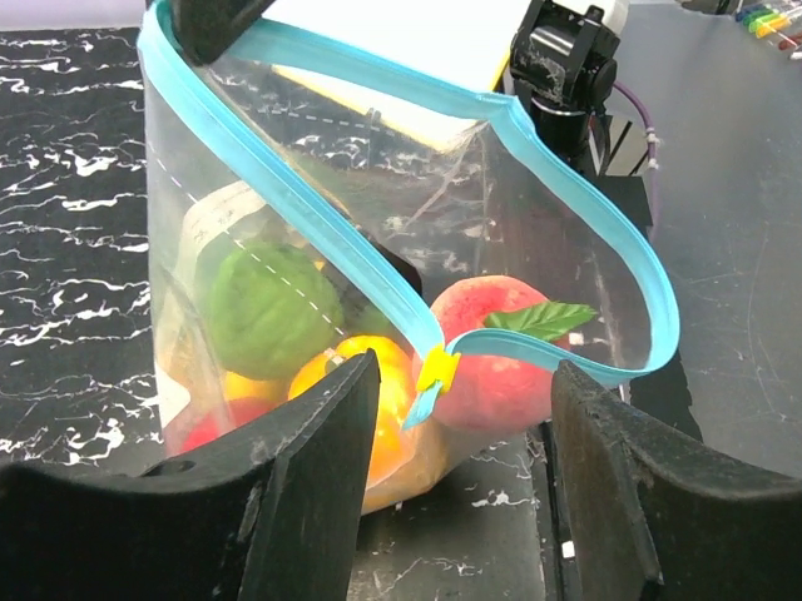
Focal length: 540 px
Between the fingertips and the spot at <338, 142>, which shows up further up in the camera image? The spot at <338, 142>
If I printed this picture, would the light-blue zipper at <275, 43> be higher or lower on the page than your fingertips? Higher
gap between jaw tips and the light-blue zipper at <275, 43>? Around 119 millimetres
